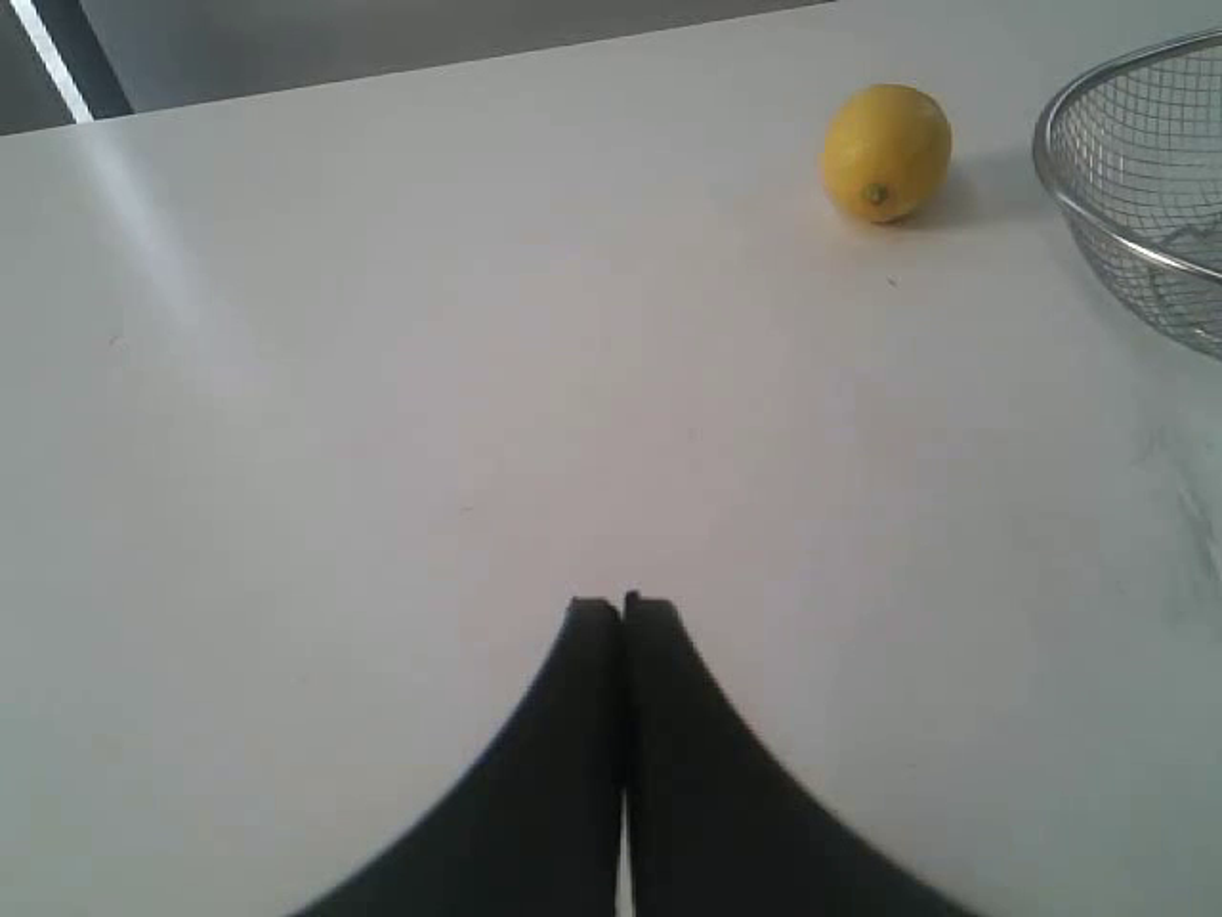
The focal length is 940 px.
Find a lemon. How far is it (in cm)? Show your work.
Location: (886, 153)
Edges: (874, 222), (899, 85)
Size in the image = sqrt((899 - 874)^2 + (222 - 85)^2) = 139 px
Real size: about 6.0 cm
Depth = focal length * real size / size in the image = 940 * 6.0 / 139 = 40.6 cm
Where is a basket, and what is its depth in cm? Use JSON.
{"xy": [1156, 172], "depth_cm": 40.2}
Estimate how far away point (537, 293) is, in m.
0.43
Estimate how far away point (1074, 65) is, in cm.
53.8
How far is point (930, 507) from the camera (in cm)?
30.5
